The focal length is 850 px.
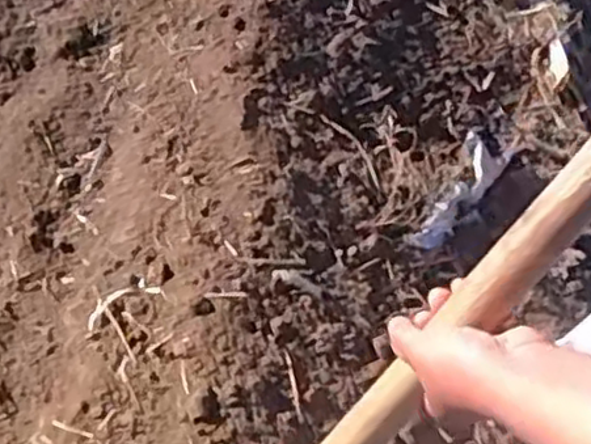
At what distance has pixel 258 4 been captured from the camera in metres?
1.606

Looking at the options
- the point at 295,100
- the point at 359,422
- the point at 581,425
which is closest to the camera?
the point at 581,425

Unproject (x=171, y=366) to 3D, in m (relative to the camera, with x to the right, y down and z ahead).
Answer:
(-0.184, 0.213, 1.243)

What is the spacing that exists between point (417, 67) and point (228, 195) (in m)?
0.532

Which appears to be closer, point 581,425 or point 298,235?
point 581,425

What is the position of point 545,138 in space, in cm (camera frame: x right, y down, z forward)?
(49.9, -16.7, 171.6)

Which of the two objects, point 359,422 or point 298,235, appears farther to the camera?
point 298,235

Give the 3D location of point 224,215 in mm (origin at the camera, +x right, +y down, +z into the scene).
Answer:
(-115, -11, 1367)

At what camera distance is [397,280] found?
141.3cm

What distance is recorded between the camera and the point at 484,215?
1.552 meters

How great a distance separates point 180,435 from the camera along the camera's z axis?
118.5 cm

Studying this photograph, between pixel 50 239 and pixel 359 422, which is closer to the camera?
pixel 359 422

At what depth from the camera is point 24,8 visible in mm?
1893

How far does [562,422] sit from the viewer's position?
48.5 centimetres

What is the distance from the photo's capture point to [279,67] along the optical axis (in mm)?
1535

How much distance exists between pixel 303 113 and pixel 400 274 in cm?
33.2

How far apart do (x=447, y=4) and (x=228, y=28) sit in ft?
1.700

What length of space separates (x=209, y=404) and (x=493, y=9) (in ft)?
3.680

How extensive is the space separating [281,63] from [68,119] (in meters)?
0.454

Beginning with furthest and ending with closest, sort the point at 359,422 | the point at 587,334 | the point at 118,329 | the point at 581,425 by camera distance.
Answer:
the point at 118,329 > the point at 587,334 > the point at 359,422 > the point at 581,425

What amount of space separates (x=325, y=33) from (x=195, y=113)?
0.990 ft

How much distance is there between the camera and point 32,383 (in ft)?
4.513

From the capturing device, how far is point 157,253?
1380mm
